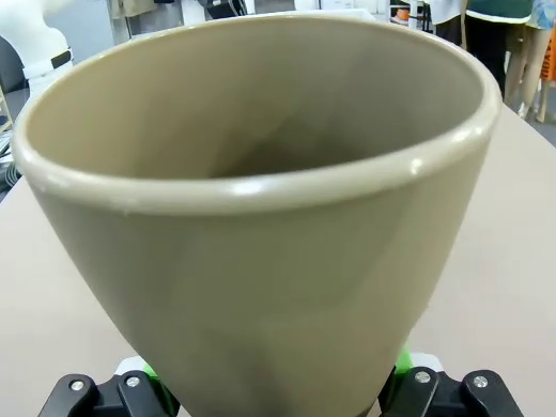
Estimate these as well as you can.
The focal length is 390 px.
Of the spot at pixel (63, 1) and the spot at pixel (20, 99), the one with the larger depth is the spot at pixel (20, 99).
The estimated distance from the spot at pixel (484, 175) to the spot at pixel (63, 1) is 0.843 m.
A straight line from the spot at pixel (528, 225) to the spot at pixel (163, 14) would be 3.969 m long.
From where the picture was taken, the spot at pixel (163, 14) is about 3.442 m away.
